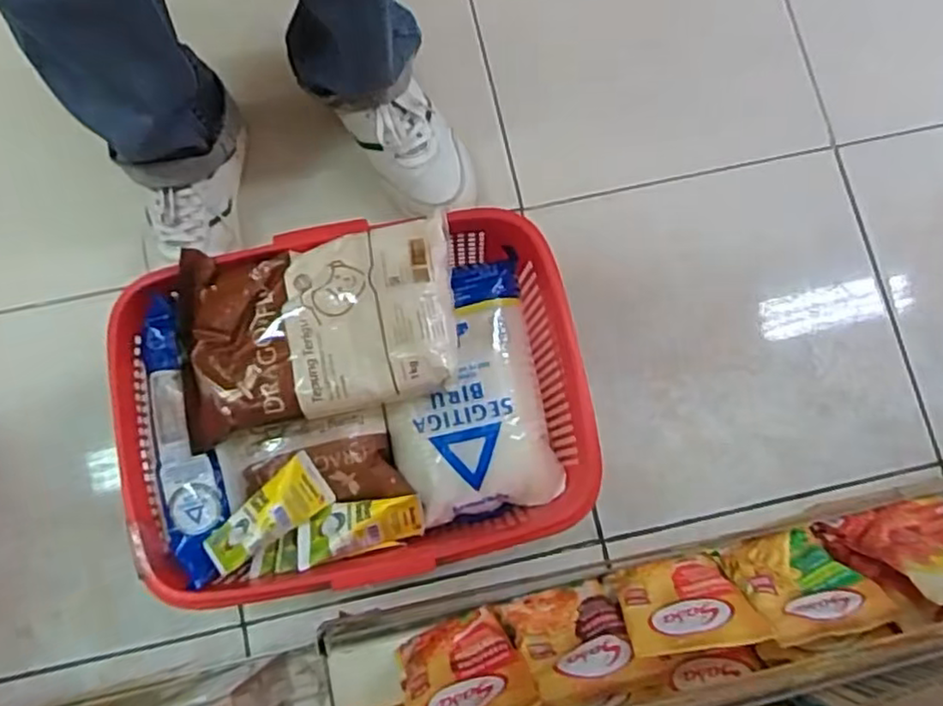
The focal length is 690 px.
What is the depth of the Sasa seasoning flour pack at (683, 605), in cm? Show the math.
Edge pixels: (631, 643), (767, 621)
True span ≈ 11.0 cm
Span in pixels = √((767 − 631)² + (643 − 621)²) = 138 px
Distance from the camera = focal length × true span / span in pixels = 690 × 11.0 / 138 = 55.0 cm
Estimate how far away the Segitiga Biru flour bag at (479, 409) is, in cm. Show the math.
Edge pixels: (462, 266), (520, 506)
True span ≈ 22.0 cm
Span in pixels = √((520 − 462)² + (506 − 266)²) = 247 px
Distance from the camera = focal length × true span / span in pixels = 690 × 22.0 / 247 = 61.5 cm
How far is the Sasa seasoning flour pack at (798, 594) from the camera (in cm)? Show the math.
Edge pixels: (720, 552), (896, 619)
True span ≈ 15.1 cm
Span in pixels = √((896 − 720)² + (619 − 552)²) = 188 px
Distance from the camera = focal length × true span / span in pixels = 690 × 15.1 / 188 = 55.4 cm
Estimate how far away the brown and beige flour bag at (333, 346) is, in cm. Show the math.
Edge pixels: (182, 357), (454, 316)
True span ≈ 22.9 cm
Span in pixels = √((454 − 182)² + (357 − 316)²) = 275 px
Distance from the camera = focal length × true span / span in pixels = 690 × 22.9 / 275 = 57.5 cm
